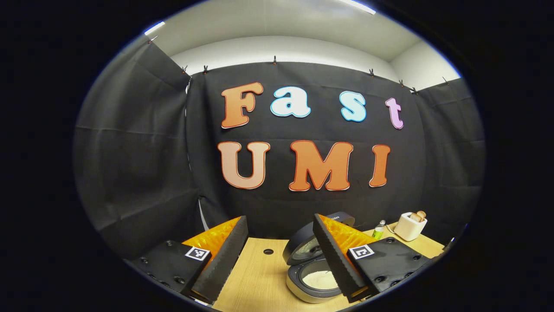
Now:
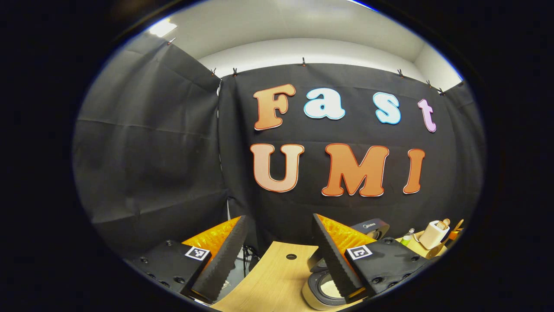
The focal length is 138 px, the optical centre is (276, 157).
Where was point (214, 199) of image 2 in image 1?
[186, 199]
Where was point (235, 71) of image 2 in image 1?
[206, 68]
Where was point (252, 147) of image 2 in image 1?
[220, 145]
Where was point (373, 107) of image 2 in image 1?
[339, 105]
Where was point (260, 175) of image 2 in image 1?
[229, 173]
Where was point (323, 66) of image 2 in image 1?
[292, 65]
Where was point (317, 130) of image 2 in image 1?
[282, 128]
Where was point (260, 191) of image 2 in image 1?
[230, 189]
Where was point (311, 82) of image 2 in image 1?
[280, 80]
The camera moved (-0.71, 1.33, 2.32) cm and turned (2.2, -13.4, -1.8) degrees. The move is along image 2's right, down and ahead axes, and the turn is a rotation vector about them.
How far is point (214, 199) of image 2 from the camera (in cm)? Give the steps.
Match in image 1: (186, 199)
Lens distortion: too large to triangulate
Depth: about 80.5 cm
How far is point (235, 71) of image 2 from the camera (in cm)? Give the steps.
Match in image 1: (206, 68)
Lens distortion: too large to triangulate
Depth: about 94.2 cm
